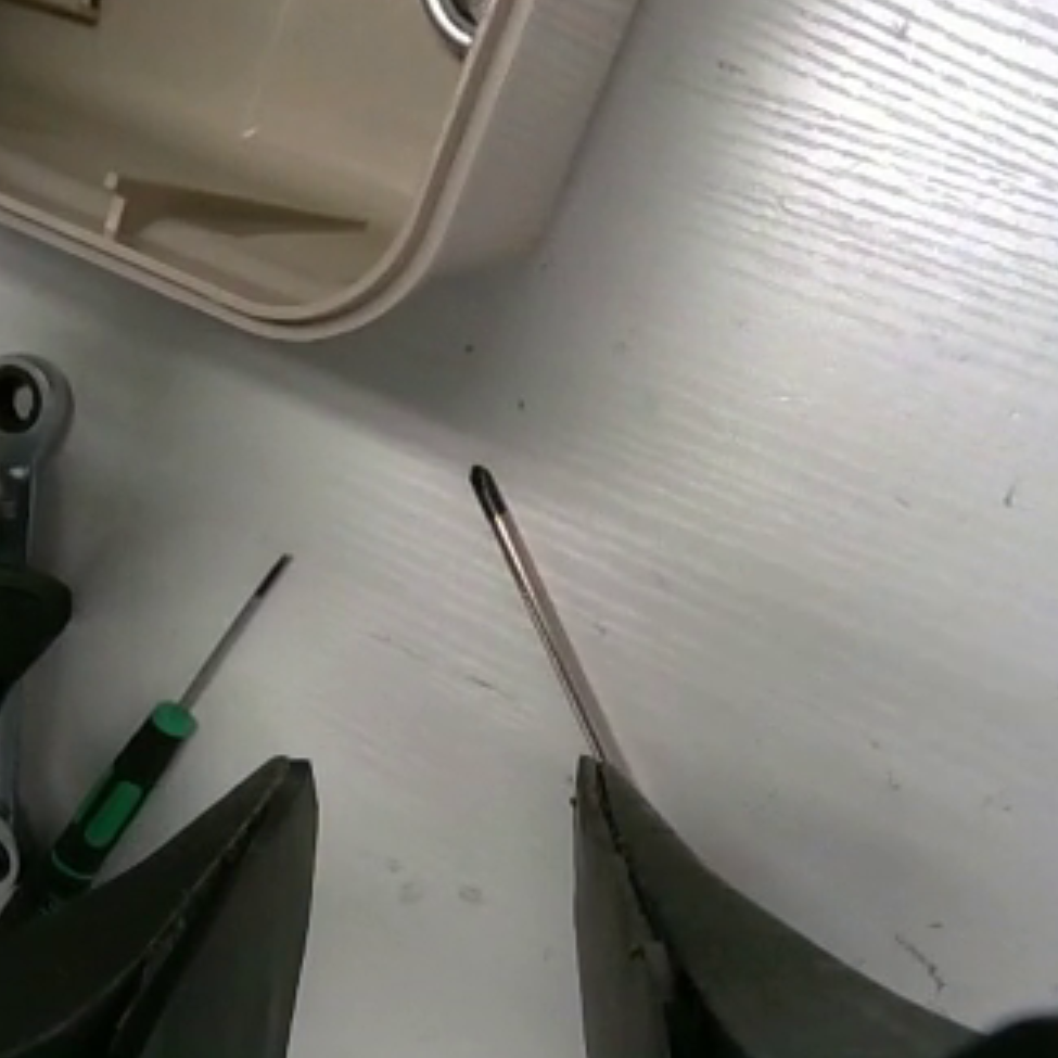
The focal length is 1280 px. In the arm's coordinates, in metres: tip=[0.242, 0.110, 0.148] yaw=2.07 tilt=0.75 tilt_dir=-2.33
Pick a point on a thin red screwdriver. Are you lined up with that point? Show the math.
Thin red screwdriver: at (548, 626)
Spot straight below the gripper: (641, 616)
Gap right in the picture ≈ -0.021 m
Gap up in the picture ≈ -0.003 m
Picture right, in the arm's axes = (cos(yaw), sin(yaw)) = (cos(2.07), sin(2.07)) = (-0.479, 0.878)
Picture up, in the arm's axes = (-sin(yaw), cos(yaw)) = (-0.878, -0.479)
Move = gap right · picture right + gap up · picture up = -0.021 · (-0.479, 0.878) + (-0.003) · (-0.878, -0.479) = (0.013, -0.017) m
Target = tip + move = (0.242, 0.110) + (0.013, -0.017) = (0.255, 0.093) m
Length of the move = √(0.013² + (-0.017)²) = 0.021 m
Lined up (within 0.02 m)? 0.021 ≥ 0.02, so no
